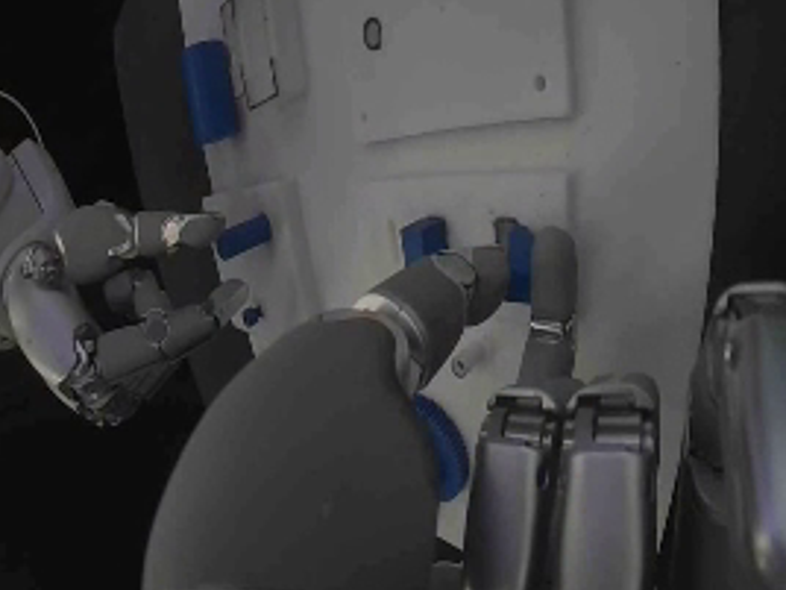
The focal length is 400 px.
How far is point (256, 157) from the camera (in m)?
0.251
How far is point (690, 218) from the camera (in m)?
0.117
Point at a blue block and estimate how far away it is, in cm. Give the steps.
Position in the image: (203, 66)
Edges: (202, 45), (218, 141)
Size in the image = sqrt((218 - 202)^2 + (141 - 45)^2) = 97 px
Physical size: about 5.7 cm
Distance = focal length * physical size / size in the image = 400 * 5.7 / 97 = 23.5 cm
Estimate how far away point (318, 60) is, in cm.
18.7
